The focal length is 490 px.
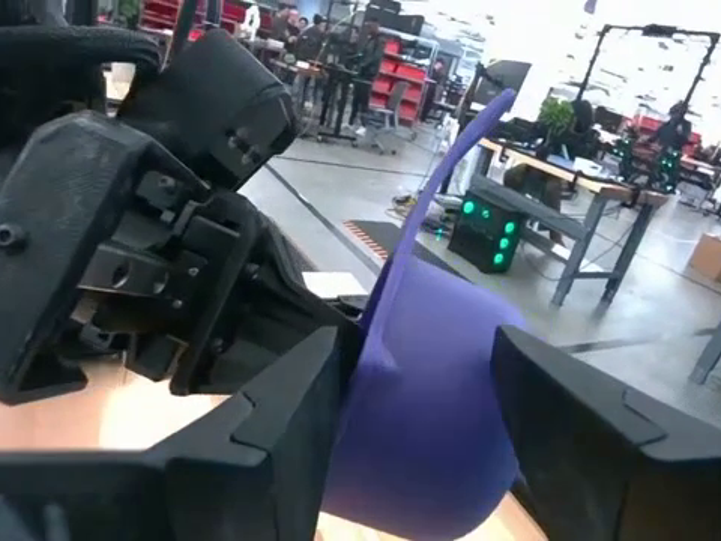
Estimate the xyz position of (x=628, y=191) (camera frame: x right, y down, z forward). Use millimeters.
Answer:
(1755, -516, 3080)

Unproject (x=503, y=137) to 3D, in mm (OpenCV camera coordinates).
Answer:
(1145, -1059, 3804)

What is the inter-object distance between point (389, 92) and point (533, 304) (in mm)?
3305

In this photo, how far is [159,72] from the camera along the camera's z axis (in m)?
0.172

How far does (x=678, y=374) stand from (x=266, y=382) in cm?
324.5

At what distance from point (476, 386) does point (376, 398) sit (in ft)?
0.079

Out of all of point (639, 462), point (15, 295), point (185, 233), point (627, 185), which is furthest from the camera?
point (627, 185)

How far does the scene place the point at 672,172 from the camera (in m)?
3.288

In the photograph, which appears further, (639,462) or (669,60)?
(669,60)

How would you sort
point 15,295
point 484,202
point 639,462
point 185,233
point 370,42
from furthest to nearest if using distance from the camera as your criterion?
point 370,42 > point 484,202 > point 185,233 > point 15,295 > point 639,462

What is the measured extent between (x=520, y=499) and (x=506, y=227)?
10.459ft

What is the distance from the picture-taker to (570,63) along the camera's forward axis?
392.2 cm

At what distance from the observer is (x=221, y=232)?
0.154 m

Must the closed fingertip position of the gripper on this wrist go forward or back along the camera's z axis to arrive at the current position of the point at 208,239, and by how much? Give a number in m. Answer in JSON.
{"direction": "forward", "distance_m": 0.043}

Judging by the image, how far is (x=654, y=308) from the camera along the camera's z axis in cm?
358.3

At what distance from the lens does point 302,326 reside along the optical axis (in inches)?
6.57

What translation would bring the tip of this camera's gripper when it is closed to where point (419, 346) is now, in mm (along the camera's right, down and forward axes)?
(-1, -1, 3)

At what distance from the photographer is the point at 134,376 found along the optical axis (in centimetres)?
48.1

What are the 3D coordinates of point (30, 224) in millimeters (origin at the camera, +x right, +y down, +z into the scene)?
(-66, -9, 99)

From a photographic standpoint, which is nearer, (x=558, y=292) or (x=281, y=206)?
(x=558, y=292)

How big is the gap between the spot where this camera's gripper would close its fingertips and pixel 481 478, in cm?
3.2

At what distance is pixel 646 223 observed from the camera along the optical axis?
3428mm

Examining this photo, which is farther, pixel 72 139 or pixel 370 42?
pixel 370 42

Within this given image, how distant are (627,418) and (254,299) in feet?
0.409

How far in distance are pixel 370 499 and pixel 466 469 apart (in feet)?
0.080

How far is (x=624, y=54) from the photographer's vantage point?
3560mm

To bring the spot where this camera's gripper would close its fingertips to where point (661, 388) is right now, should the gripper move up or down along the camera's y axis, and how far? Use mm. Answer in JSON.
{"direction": "down", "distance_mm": 616}
